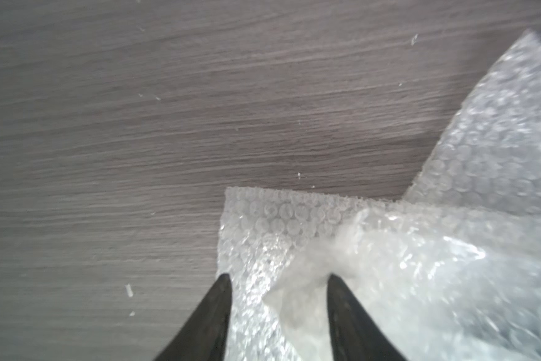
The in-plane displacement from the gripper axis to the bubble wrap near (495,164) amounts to 5.1 in right and 1.5 in up.
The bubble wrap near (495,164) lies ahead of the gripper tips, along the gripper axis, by 1.8 in.
